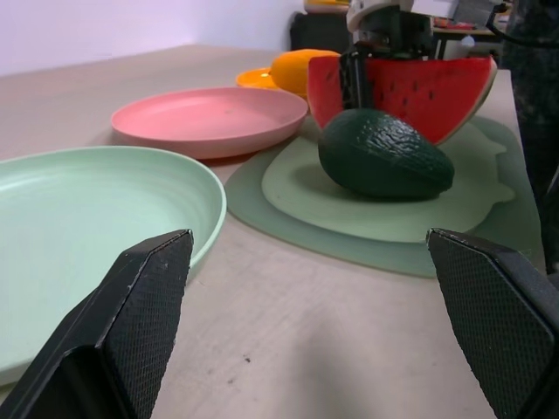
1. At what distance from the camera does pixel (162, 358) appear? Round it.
8 cm
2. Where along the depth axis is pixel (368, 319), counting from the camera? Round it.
15 cm
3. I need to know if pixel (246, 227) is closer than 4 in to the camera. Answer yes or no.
No
